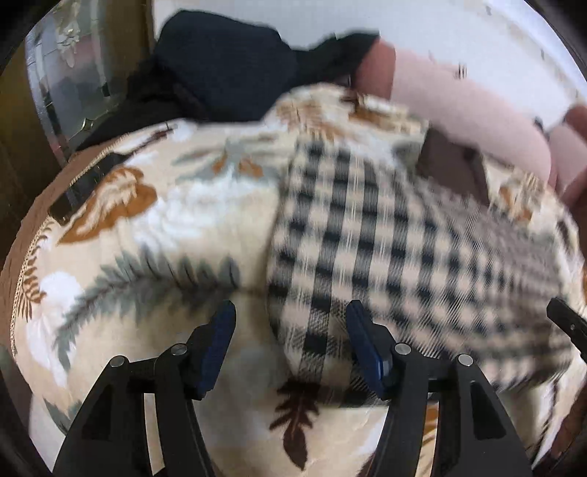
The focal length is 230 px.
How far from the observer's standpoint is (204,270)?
6.74 inches

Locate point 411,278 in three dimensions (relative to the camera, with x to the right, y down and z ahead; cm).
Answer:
(8.5, 2.3, 14.3)

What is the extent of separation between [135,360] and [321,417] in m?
0.136

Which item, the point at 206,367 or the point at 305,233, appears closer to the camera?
the point at 206,367

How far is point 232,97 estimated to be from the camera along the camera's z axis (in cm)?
29.0

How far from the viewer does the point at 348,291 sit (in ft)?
0.449

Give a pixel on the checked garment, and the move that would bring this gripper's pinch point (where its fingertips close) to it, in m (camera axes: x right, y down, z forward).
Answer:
[367, 235], offset (0.056, -0.043, 0.029)

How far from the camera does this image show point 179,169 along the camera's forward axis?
0.240 m

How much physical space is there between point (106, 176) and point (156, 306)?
0.201 m

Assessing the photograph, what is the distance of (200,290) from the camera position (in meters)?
0.161

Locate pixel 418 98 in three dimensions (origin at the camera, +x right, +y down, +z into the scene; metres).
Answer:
(0.301, -0.353, 0.391)

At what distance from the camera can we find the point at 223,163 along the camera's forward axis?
0.244 m

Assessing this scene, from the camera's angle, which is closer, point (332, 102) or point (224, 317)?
point (224, 317)

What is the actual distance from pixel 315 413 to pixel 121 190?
0.284 m

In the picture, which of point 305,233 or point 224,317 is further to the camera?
point 305,233

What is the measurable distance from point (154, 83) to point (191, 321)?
486mm

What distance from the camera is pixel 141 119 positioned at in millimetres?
324

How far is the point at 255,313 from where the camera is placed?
156 millimetres
